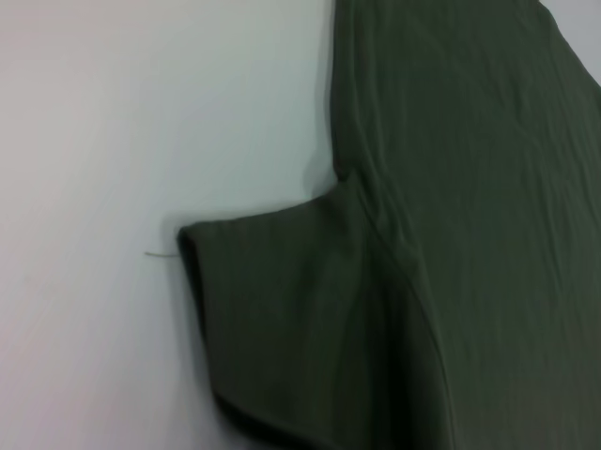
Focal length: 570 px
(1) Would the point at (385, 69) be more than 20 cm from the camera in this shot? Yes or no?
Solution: yes
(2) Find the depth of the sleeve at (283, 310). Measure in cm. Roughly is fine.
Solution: roughly 21 cm
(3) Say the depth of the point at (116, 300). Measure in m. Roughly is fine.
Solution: roughly 0.17 m
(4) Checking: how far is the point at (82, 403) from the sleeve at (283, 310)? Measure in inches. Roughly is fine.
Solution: roughly 3 in
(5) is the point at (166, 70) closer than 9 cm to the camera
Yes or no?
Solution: no
